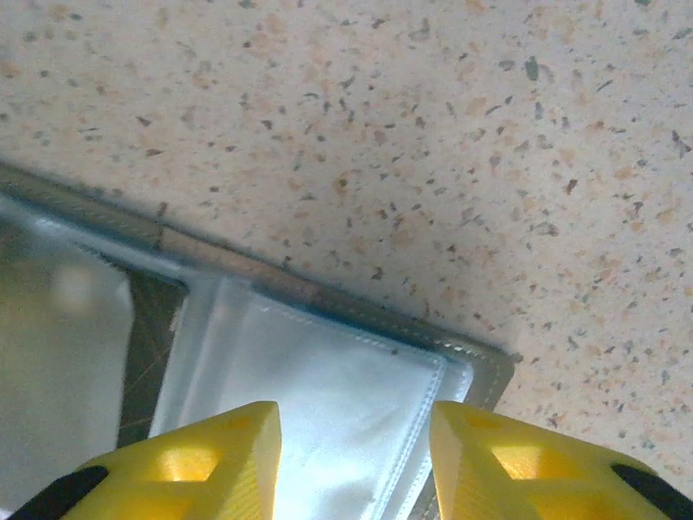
Q1. Tell me the distance from the camera to the holder at (482, 373).
1: 6.3 cm
2: 43.6 cm
3: 22.9 cm
4: 12.0 cm
A1. 4: 12.0 cm

Q2. For the spot at pixel (457, 310) and the spot at pixel (256, 408), whose distance to the camera is larger?
1: the spot at pixel (256, 408)
2: the spot at pixel (457, 310)
A2. 2: the spot at pixel (457, 310)

Q3. Need depth of the spot at pixel (639, 28) from the camera.
1: 4.2 cm
2: 9.4 cm
3: 6.3 cm
A3. 2: 9.4 cm

Q4. Quick check: how far is the holder at (482, 373) from the spot at pixel (457, 310)?
1: 2.1 cm
2: 4.2 cm
3: 8.3 cm
A4. 1: 2.1 cm

Q5. Depth of the spot at pixel (488, 317) from the viewer?
1: 11.5 cm
2: 6.0 cm
A5. 1: 11.5 cm

Q6. What is the depth value of the spot at pixel (518, 114)?
1: 6.8 cm
2: 10.1 cm
3: 14.8 cm
A6. 2: 10.1 cm

